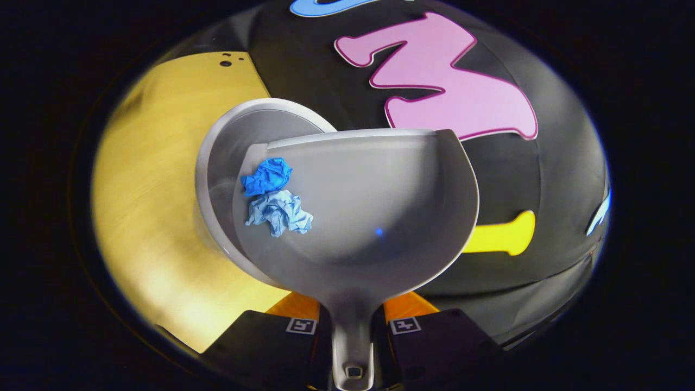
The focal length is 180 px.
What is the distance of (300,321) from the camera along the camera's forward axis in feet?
0.200

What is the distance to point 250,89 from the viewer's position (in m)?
0.264

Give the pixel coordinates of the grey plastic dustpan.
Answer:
(374, 217)

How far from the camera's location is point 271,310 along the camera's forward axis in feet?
0.236

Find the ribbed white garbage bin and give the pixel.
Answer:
[239,136]

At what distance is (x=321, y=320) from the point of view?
6.9cm
